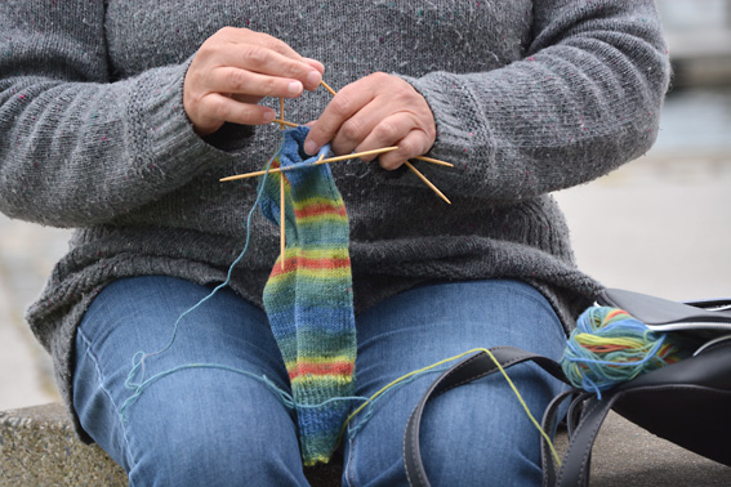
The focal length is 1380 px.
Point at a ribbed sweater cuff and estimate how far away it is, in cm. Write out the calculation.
Position in the image: (168, 129)
Endpoints: (148, 74), (186, 181)
Apparent span = sqrt((186 - 148)^2 + (181 - 74)^2) = 114 px
Physical span: about 11.9 cm
Distance from the camera = focal length * physical span / apparent span = 1380 * 11.9 / 114 = 144.1 cm
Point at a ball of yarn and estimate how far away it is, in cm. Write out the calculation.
Position in the image: (614, 349)
Endpoints: (564, 354), (680, 343)
Apparent span = sqrt((680 - 564)^2 + (354 - 343)^2) = 117 px
Physical span: about 11.5 cm
Distance from the camera = focal length * physical span / apparent span = 1380 * 11.5 / 117 = 135.6 cm
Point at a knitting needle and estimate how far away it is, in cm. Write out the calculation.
Position in the image: (317, 162)
Endpoints: (219, 181), (397, 147)
Apparent span = sqrt((397 - 219)^2 + (181 - 147)^2) = 181 px
Physical span: about 18.4 cm
Distance from the camera = focal length * physical span / apparent span = 1380 * 18.4 / 181 = 140.3 cm
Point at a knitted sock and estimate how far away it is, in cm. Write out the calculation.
Position in the image: (312, 296)
Endpoints: (302, 126), (325, 461)
Apparent span = sqrt((325 - 302)^2 + (461 - 126)^2) = 336 px
Physical span: about 35.5 cm
Distance from the camera = focal length * physical span / apparent span = 1380 * 35.5 / 336 = 145.8 cm
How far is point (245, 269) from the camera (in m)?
1.578
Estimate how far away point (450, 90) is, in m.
1.472
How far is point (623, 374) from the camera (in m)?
1.356
